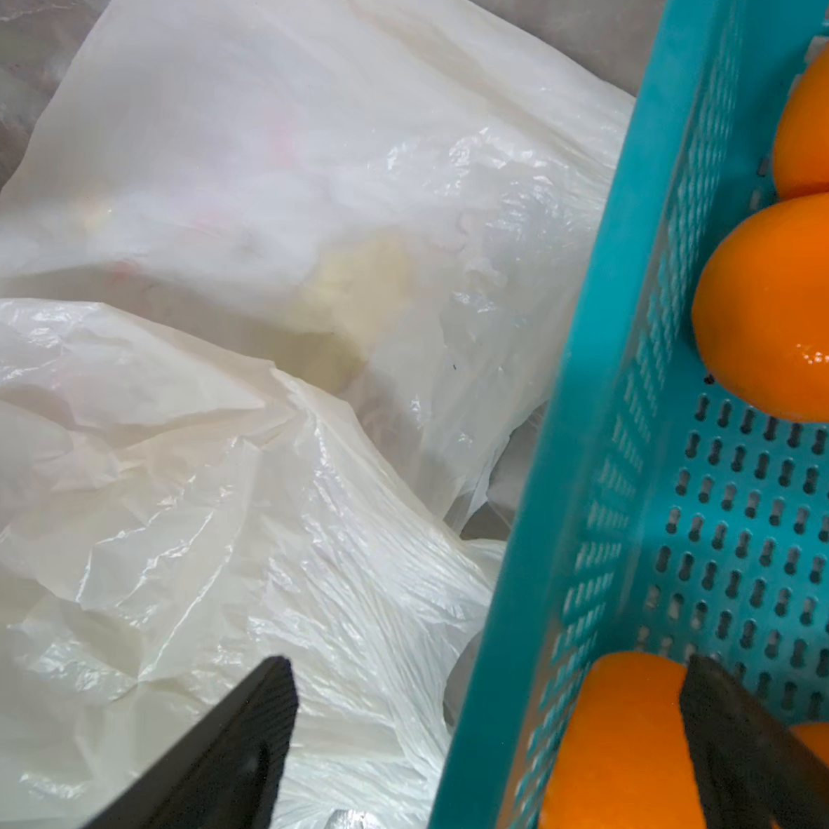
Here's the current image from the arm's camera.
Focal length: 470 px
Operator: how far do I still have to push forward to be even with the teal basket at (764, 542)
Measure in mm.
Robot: 80 millimetres
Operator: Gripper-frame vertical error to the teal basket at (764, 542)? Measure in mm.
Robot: down 34 millimetres
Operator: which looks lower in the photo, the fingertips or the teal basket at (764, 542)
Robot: the fingertips
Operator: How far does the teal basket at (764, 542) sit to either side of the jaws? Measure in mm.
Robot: right 106 millimetres
